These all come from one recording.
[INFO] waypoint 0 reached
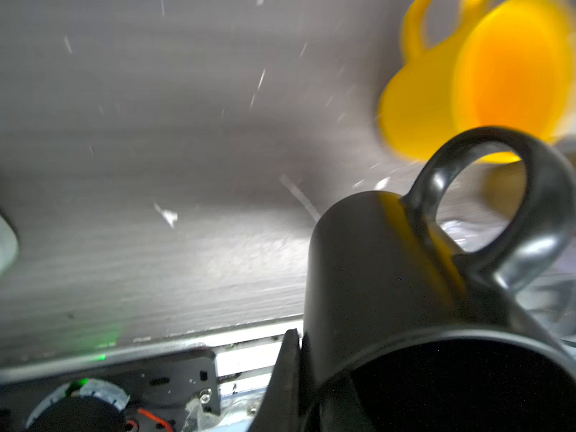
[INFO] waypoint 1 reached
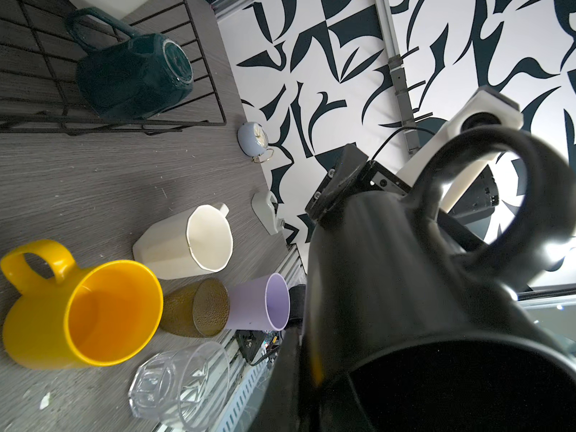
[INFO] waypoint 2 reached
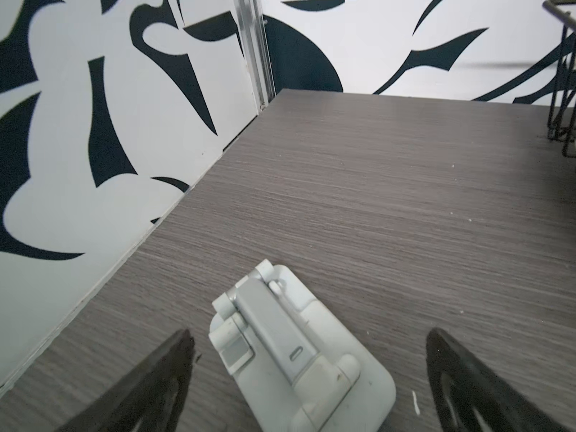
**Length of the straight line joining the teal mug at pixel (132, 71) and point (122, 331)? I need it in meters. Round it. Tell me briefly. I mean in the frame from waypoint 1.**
0.26 meters

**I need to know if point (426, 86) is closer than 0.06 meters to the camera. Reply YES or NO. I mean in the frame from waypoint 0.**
NO

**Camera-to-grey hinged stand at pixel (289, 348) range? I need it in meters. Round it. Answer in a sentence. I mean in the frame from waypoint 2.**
I'd say 0.14 meters.

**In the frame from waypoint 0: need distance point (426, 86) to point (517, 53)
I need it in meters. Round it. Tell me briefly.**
0.07 meters or so.

